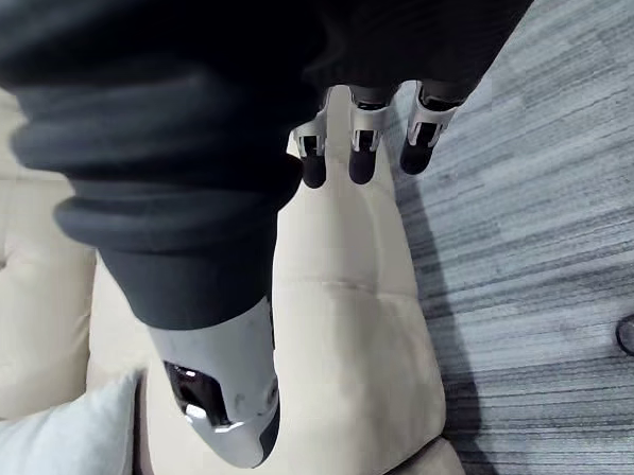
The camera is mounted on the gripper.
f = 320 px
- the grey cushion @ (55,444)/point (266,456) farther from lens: grey cushion @ (55,444)
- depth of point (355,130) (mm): 168
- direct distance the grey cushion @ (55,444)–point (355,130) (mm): 628
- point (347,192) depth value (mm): 523
